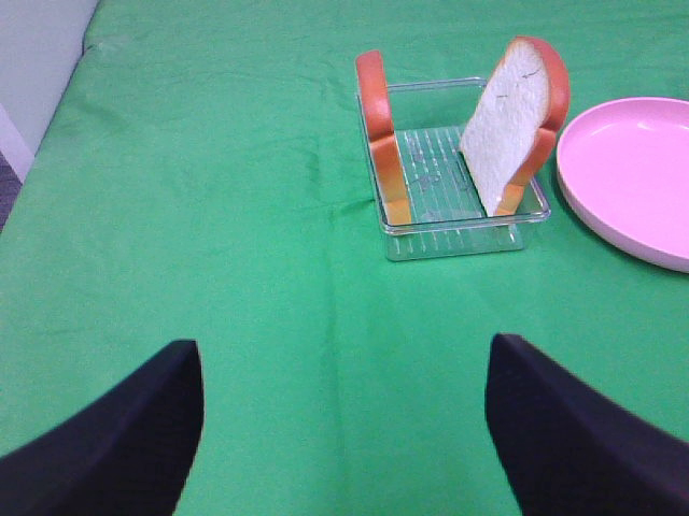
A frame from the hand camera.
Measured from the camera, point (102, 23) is 28.5 in away.
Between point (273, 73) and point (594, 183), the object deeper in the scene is point (273, 73).
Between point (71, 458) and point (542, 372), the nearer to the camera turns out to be point (71, 458).
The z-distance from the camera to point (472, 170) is 19.6 in.
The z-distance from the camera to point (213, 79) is 24.8 in.
